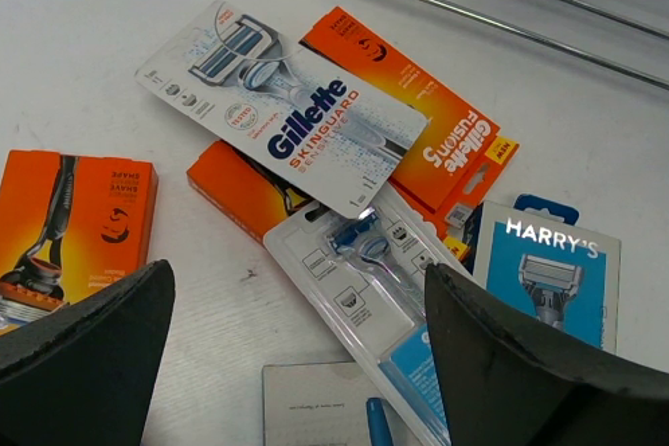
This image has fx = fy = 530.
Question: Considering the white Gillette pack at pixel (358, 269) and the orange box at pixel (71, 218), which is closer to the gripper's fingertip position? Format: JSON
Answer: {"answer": "white Gillette pack"}

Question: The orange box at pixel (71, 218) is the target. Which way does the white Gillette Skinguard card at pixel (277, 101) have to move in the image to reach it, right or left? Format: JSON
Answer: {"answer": "left"}

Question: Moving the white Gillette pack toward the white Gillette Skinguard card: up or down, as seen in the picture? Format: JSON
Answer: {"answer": "up"}

